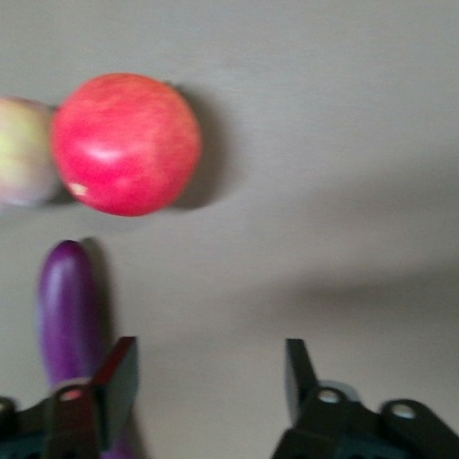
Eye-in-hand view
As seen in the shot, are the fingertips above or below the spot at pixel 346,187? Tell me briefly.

The fingertips appear below the spot at pixel 346,187 in the shot.

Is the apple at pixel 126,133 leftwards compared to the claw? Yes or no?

Yes.

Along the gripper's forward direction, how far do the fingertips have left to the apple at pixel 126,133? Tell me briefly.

About 37 mm.

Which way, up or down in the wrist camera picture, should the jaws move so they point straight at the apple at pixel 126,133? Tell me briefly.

Up, as the camera sees it.

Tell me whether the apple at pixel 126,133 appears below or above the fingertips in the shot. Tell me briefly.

The apple at pixel 126,133 appears above the fingertips in the shot.

